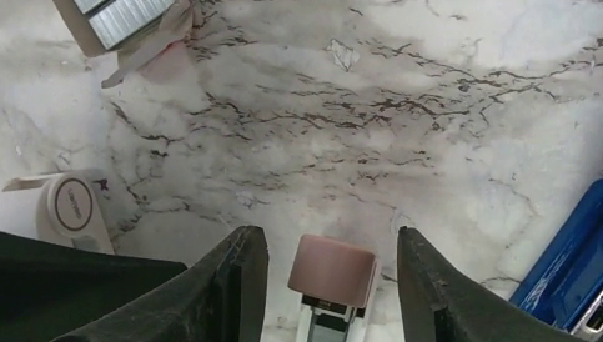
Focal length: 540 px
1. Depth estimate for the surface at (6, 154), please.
~23.7 centimeters.
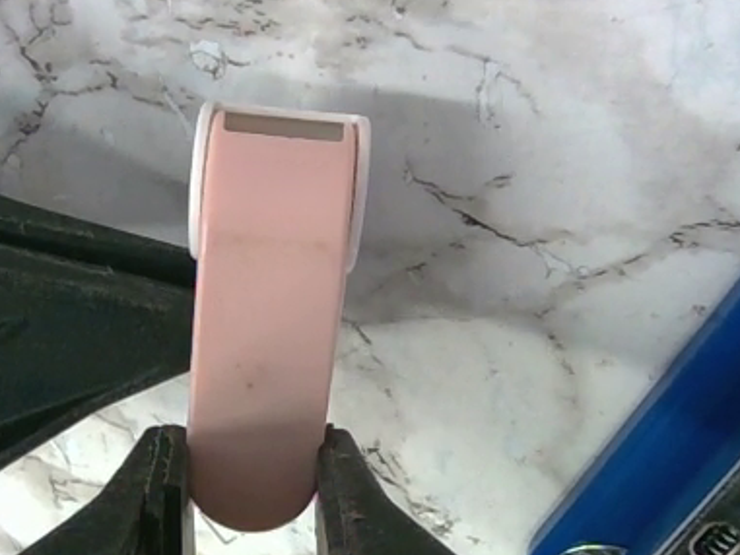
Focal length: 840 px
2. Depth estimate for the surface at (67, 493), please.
~26.2 centimeters.
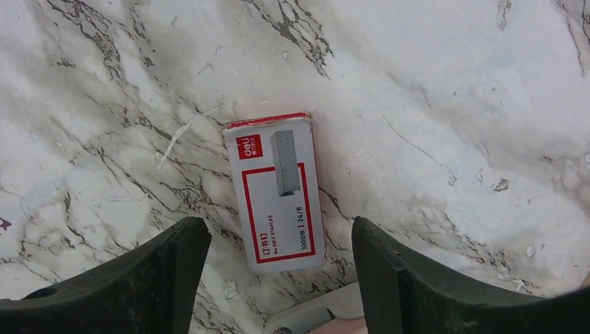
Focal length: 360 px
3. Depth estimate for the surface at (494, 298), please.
~6.4 centimeters.
